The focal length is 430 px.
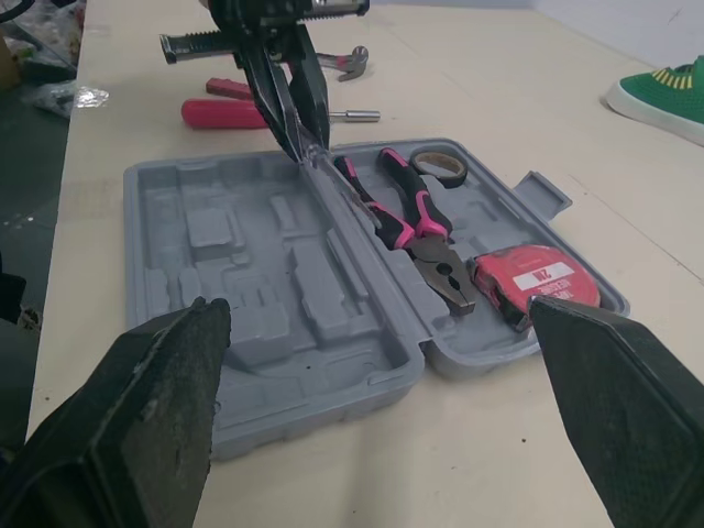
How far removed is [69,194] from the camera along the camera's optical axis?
0.931 feet

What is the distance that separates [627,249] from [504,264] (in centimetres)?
12.6

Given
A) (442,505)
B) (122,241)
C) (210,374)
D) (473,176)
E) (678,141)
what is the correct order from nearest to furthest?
(210,374)
(442,505)
(122,241)
(473,176)
(678,141)

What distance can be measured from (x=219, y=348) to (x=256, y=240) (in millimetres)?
161

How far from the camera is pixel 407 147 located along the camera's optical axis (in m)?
0.333

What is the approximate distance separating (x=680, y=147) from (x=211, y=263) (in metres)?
0.483

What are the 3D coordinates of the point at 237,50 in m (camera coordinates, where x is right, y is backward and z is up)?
(-0.067, -0.248, 0.123)

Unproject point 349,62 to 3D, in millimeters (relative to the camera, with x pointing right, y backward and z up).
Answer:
(-5, -487, 229)

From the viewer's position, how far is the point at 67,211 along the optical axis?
270 mm

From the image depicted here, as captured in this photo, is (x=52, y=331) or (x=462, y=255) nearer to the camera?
(x=52, y=331)

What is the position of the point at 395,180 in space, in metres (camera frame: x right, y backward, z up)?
(0.030, -0.308, 0.059)

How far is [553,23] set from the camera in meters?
0.784

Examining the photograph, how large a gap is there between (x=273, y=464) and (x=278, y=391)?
29mm

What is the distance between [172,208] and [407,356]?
17.4 cm

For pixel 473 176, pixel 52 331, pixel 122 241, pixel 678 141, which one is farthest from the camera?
pixel 678 141

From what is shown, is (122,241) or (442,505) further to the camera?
(122,241)

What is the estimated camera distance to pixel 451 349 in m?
0.208

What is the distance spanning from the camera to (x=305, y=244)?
246 mm

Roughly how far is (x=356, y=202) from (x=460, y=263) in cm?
7.7

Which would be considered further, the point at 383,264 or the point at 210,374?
the point at 383,264

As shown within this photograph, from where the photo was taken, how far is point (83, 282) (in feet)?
0.747

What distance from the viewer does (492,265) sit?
0.781ft

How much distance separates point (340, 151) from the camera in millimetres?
316
